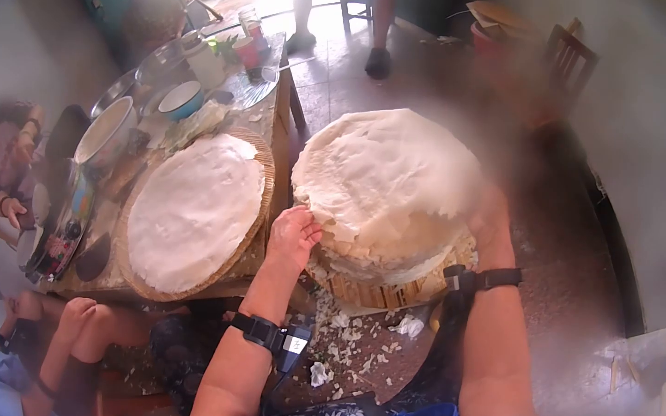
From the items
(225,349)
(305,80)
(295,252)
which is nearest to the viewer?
(225,349)

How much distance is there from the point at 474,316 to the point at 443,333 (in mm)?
88

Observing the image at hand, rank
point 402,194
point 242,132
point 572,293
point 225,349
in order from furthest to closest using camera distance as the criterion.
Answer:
point 572,293, point 242,132, point 402,194, point 225,349

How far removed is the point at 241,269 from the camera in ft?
1.484

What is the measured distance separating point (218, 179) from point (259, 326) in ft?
1.012

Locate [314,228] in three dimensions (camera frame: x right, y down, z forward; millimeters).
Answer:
(-31, 35, 491)

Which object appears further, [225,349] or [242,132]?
[242,132]

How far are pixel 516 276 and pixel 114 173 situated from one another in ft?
3.137

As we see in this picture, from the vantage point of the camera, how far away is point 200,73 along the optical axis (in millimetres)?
687

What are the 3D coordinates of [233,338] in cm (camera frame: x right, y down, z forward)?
(-13.0, 16.5, 31.9)

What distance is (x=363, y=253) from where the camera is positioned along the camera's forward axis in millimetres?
480

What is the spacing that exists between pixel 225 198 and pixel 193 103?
1.220 feet

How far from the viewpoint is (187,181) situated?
0.534m

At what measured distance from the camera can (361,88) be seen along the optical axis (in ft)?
4.452

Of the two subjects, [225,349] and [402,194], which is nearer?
[225,349]

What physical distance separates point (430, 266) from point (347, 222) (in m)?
0.235

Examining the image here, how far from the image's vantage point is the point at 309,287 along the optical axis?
87.0 centimetres

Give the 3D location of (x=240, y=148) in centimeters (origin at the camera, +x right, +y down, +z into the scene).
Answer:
(-19.3, -12.6, 56.1)

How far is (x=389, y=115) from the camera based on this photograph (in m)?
0.586

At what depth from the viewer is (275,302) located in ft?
1.183

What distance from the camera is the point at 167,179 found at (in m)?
0.547

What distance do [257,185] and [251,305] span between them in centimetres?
23.1

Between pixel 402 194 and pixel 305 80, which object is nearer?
pixel 402 194
